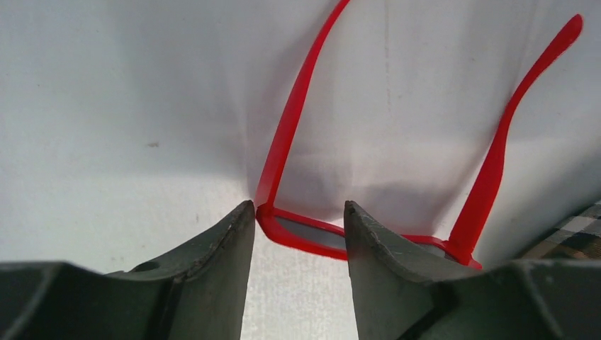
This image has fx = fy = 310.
| the brown plaid case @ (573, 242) depth (cm) | 22.5 |
| the brown plaid case horizontal side vs hand | right |
